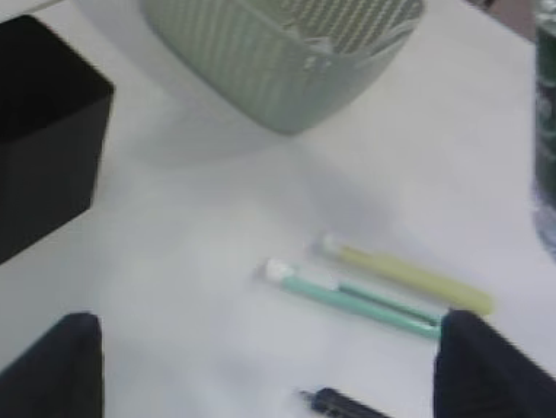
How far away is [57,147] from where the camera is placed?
36.7 centimetres

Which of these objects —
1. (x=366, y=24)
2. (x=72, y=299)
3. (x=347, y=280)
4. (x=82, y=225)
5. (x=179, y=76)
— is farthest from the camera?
(x=366, y=24)

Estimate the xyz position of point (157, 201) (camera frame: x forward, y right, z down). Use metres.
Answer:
(0.468, -0.079, -0.005)

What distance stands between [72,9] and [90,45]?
0.04 metres

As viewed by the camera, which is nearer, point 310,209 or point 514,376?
point 514,376

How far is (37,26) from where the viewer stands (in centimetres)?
39.1

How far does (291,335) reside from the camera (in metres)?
0.44

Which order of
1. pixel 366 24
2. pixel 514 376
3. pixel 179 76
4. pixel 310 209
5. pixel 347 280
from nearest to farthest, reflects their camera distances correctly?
pixel 514 376
pixel 347 280
pixel 310 209
pixel 179 76
pixel 366 24

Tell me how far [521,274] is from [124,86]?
0.32 metres

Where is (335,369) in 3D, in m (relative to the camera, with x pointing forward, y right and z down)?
(0.431, 0.034, 0.095)

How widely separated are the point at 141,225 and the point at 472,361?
0.37m

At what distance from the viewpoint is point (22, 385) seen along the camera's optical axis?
93mm

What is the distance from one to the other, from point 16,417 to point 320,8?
1.859 feet

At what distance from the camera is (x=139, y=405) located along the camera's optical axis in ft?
1.25

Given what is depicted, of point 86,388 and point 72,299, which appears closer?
point 86,388

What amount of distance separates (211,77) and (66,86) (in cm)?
18.3

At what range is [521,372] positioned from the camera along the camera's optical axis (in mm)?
97

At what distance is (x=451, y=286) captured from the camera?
19.19 inches

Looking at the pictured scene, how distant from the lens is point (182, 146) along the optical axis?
1.658 feet

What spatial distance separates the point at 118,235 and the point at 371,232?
0.584 ft

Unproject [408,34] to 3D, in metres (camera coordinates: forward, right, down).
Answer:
(0.537, 0.098, -0.131)

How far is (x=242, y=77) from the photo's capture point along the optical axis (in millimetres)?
515

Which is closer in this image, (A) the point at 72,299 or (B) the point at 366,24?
(A) the point at 72,299
